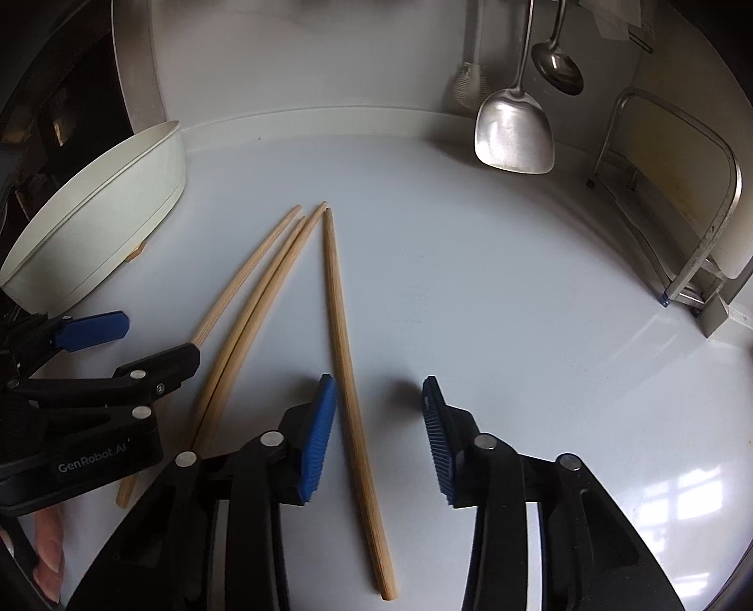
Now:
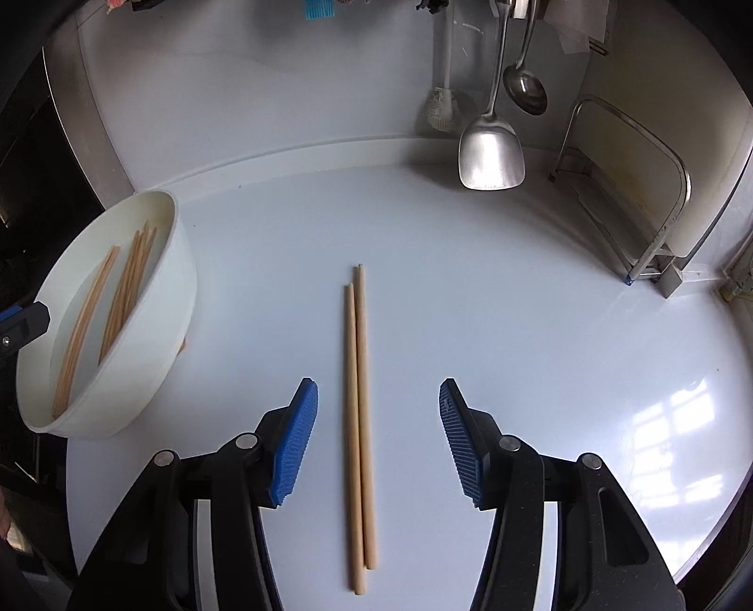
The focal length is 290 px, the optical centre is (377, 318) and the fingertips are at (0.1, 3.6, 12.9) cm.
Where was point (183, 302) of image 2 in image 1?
[152, 206]
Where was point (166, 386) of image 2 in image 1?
[107, 283]
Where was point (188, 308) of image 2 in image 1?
[155, 215]
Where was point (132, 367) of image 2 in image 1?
[79, 245]
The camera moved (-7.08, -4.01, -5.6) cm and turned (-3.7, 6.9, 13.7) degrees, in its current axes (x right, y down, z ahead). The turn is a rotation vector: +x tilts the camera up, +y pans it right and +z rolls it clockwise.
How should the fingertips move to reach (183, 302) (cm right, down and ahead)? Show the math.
Match in image 1: (152, 206)
Lens distortion: too large to triangulate
Depth ≈ 20.3 cm
Right of the camera ≈ -16.3 cm
Down from the camera ≈ -1.4 cm
From the fingertips = (right, down, depth) - fingertips = (-16.3, -1.4, 20.3) - (0.1, 3.6, 12.9) = (-16.4, -5.0, 7.4) cm
Would the fingertips close on that exact spot? no
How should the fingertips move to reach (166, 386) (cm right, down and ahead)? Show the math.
Match in image 1: (107, 283)
Lens distortion: too large to triangulate
Depth ≈ 19.5 cm
Right of the camera ≈ -18.2 cm
Down from the camera ≈ 5.8 cm
From the fingertips = (right, down, depth) - fingertips = (-18.2, 5.8, 19.5) - (0.1, 3.6, 12.9) = (-18.3, 2.2, 6.6) cm
Would the fingertips close on that exact spot? no
